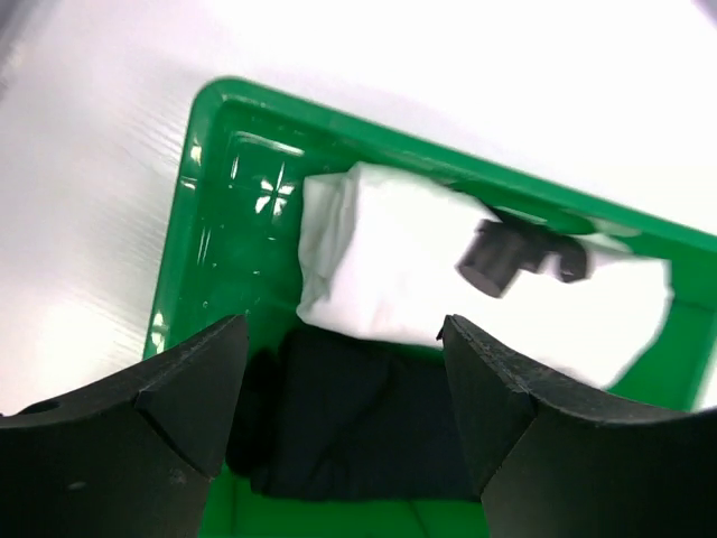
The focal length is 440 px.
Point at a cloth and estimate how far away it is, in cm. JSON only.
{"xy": [387, 234], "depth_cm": 23.7}
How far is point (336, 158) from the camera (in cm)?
26.0
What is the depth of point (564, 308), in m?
0.269
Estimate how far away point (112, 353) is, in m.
0.260
